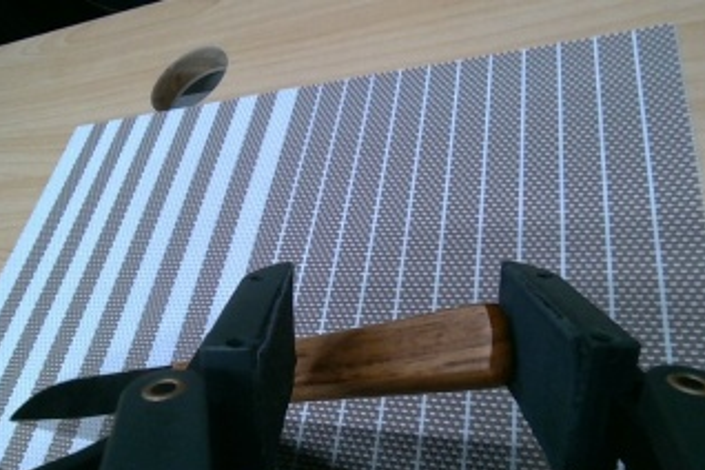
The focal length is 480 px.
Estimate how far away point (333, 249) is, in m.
0.179
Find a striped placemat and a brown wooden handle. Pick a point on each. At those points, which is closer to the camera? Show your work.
Striped placemat: at (406, 176), depth: about 18.3 cm
Brown wooden handle: at (440, 351), depth: about 9.2 cm
Compare the depths: 9.2 < 18.3
Answer: brown wooden handle
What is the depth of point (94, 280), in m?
0.218
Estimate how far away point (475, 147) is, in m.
0.178
